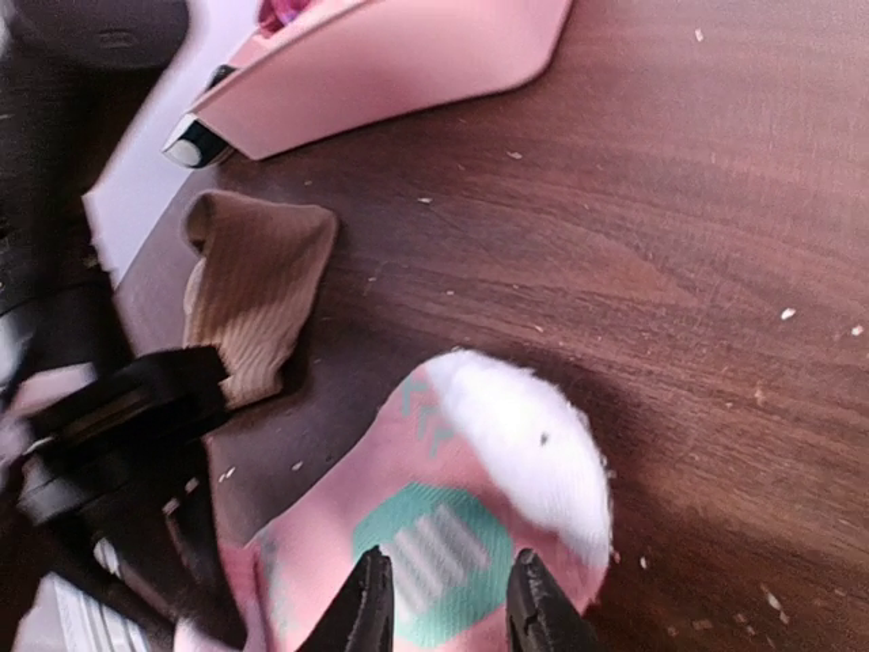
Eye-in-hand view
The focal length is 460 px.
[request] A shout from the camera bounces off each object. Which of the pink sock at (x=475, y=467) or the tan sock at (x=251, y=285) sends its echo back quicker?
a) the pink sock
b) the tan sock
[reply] a
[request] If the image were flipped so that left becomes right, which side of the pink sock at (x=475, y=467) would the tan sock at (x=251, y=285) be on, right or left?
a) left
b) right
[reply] b
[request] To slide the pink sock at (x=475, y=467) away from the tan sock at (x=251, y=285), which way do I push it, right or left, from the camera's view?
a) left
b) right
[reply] b
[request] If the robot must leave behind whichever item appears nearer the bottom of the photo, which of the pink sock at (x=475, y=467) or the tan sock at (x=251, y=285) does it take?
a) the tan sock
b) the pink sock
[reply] a
